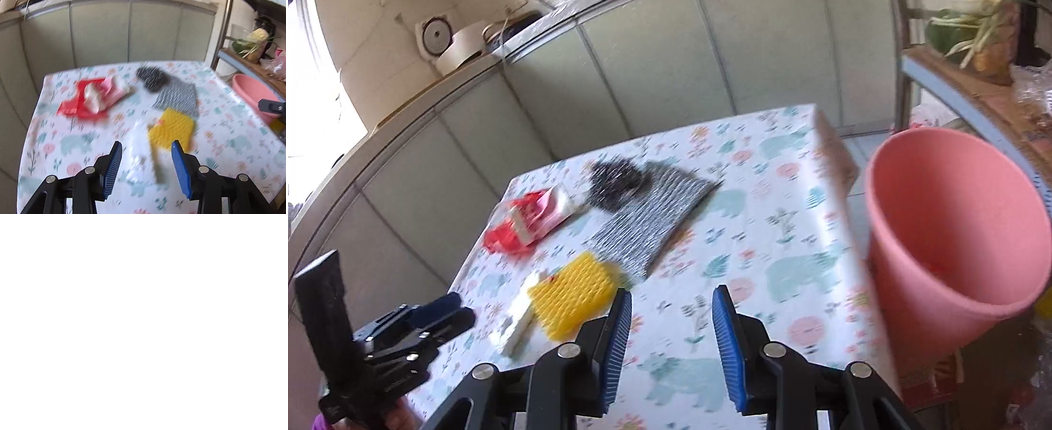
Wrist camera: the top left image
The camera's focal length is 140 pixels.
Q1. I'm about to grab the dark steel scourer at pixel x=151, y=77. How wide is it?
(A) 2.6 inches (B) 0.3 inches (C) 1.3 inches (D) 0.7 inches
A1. A

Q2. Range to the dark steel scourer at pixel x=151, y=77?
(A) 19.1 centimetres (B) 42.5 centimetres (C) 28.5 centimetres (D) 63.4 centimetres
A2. C

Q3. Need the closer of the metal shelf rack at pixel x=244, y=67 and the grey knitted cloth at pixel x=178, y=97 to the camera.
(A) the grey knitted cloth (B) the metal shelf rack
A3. A

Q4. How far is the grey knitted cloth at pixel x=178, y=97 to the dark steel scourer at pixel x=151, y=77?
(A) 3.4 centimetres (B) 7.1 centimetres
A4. B

